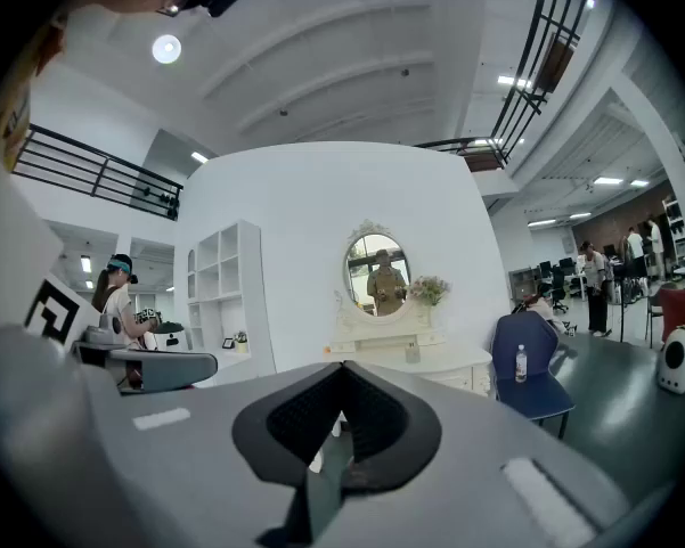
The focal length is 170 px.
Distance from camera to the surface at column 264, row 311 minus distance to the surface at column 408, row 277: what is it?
around 13.7 inches

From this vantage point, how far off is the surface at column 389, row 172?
around 46.1 inches

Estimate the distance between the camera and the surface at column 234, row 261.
around 52.3 inches

